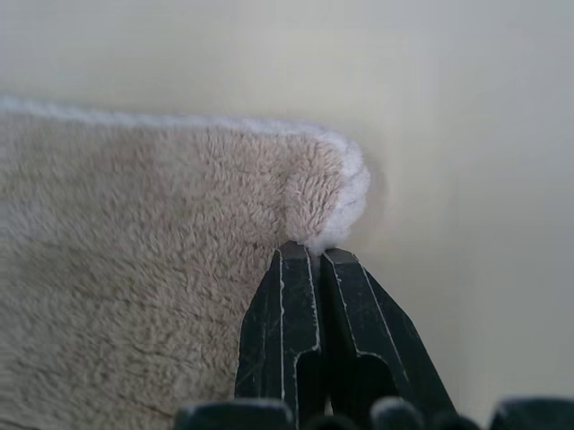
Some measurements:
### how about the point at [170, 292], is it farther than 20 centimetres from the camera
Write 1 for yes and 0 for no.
0

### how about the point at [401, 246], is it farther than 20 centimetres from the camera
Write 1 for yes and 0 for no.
0

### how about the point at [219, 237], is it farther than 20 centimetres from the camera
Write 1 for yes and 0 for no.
0

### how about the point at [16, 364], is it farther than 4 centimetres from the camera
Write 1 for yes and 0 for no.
1

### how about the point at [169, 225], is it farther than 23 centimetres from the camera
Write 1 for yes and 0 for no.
0

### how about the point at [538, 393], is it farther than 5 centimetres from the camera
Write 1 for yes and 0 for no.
1

